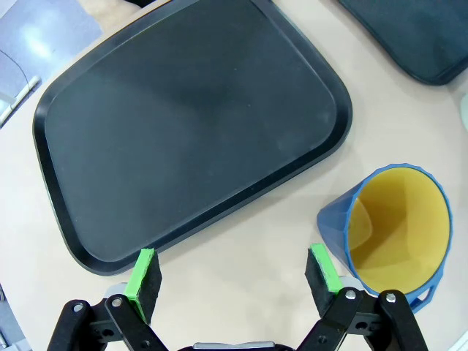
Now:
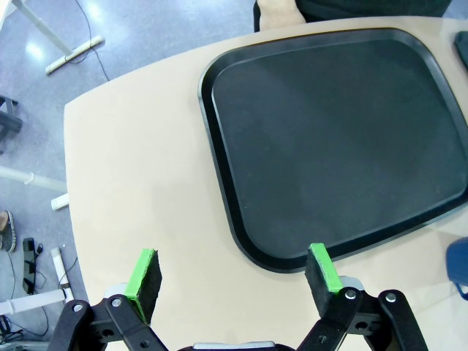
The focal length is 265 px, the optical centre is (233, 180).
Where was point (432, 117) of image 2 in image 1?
[264, 62]
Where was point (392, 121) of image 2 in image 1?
[203, 87]
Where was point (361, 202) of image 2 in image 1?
[174, 189]
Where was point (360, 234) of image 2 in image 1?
[180, 224]
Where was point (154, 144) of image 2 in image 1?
[19, 183]
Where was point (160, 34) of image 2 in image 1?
hidden
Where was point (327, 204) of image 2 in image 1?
[140, 200]
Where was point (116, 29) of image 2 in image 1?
[48, 66]
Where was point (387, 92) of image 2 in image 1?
[197, 57]
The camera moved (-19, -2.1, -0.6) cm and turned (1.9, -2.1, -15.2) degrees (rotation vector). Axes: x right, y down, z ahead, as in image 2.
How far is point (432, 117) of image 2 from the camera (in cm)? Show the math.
In image 1: (264, 62)
Lens distortion: too large to triangulate
Estimated depth ≈ 27.3 cm
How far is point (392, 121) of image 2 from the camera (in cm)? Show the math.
In image 1: (203, 87)
Lens distortion: too large to triangulate
Estimated depth ≈ 27.8 cm
